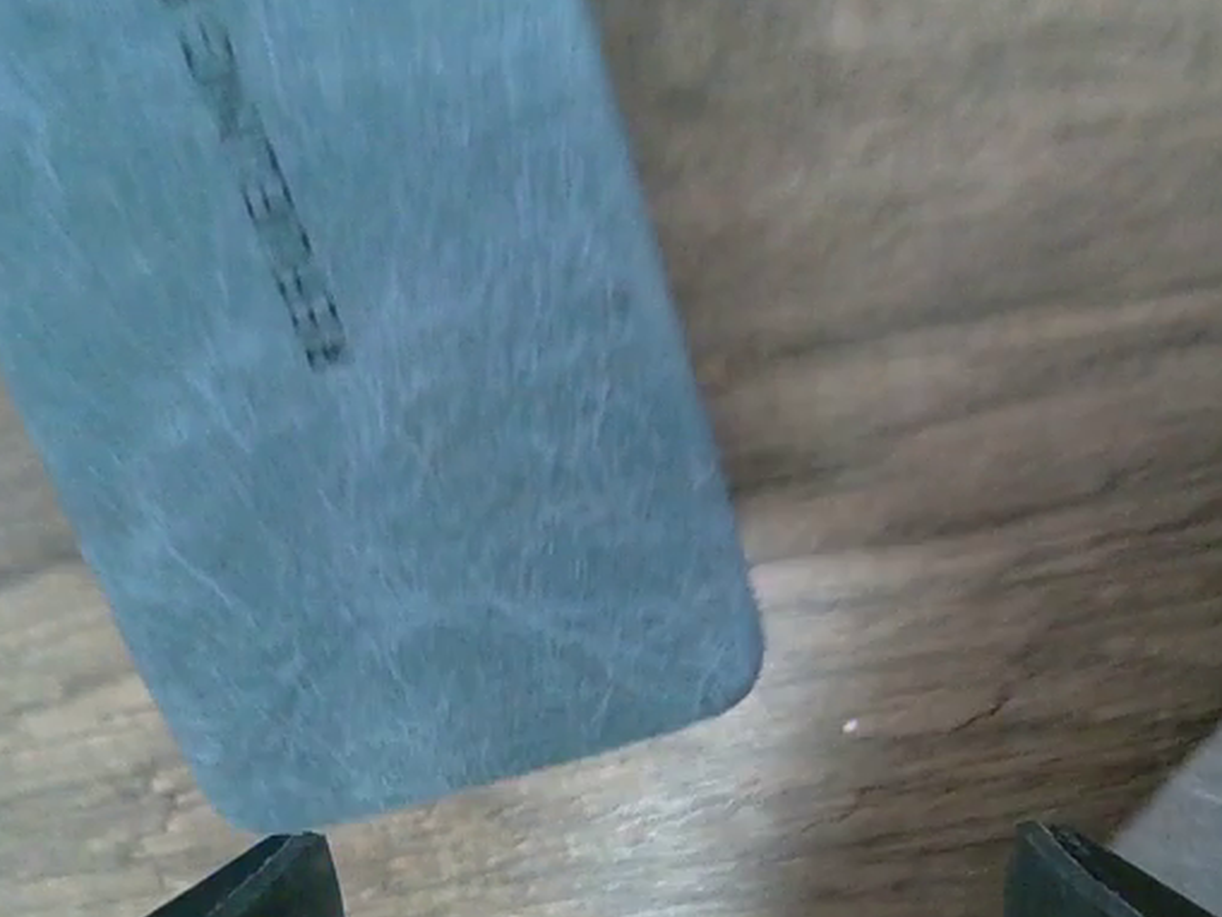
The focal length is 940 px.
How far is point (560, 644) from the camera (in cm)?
9.8
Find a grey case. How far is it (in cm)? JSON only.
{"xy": [291, 234], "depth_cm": 8.7}
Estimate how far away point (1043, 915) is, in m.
0.086
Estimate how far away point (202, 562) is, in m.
0.095
